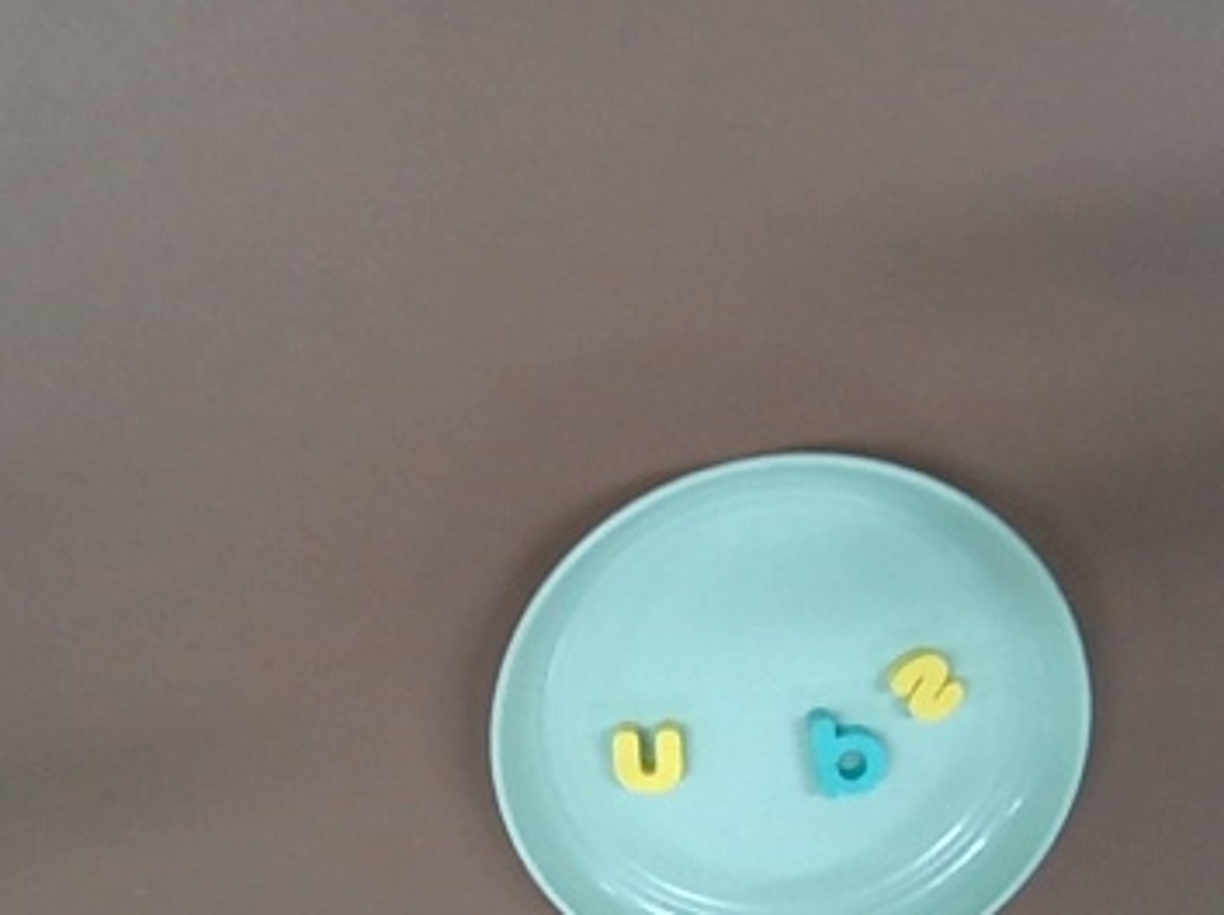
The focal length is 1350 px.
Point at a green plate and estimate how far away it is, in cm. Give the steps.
Position in the image: (837, 833)
Edge pixels: (494, 724), (1090, 724)
Apparent span = 1090 - 494 = 596 px
True span ≈ 19.6 cm
Depth = focal length * true span / apparent span = 1350 * 19.6 / 596 = 44.4 cm
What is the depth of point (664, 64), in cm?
38.7
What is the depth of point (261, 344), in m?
0.409
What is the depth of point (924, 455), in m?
0.433
